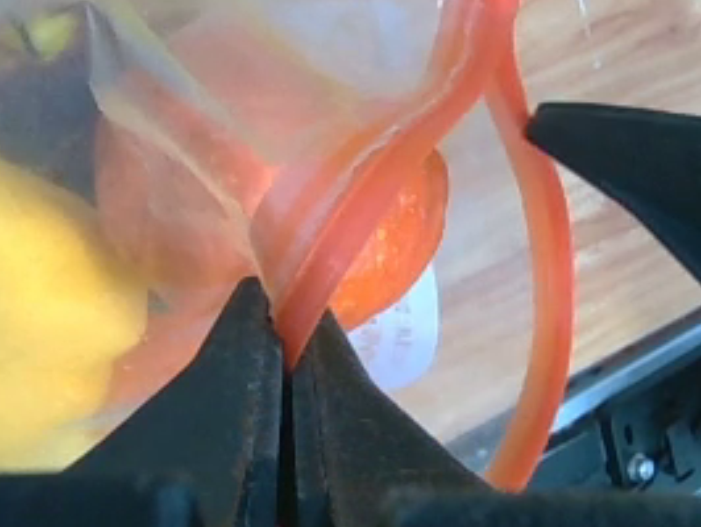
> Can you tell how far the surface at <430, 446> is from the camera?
9.1 cm or so.
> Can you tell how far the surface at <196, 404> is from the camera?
9.9 cm or so.
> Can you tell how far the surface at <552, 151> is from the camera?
21.3 cm or so.
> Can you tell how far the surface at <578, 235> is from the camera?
52.6 cm or so.
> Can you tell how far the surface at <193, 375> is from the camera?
10.6 cm or so.
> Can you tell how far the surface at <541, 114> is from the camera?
21.3 cm or so.
